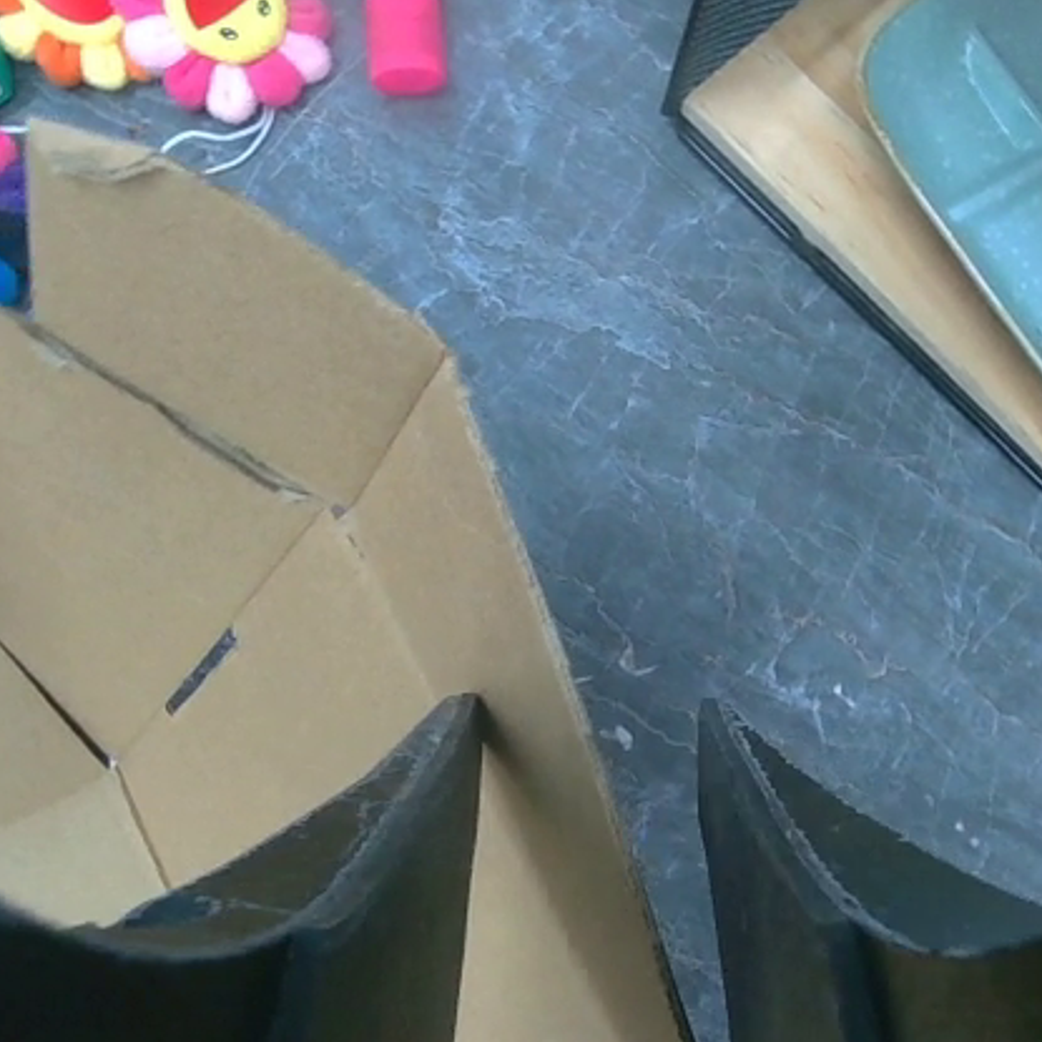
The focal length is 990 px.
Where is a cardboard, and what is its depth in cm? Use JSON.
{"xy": [192, 510], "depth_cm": 19.1}
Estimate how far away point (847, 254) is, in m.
0.344
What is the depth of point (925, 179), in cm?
32.9
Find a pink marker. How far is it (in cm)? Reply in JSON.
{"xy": [410, 48], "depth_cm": 33.8}
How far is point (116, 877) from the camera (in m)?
0.296
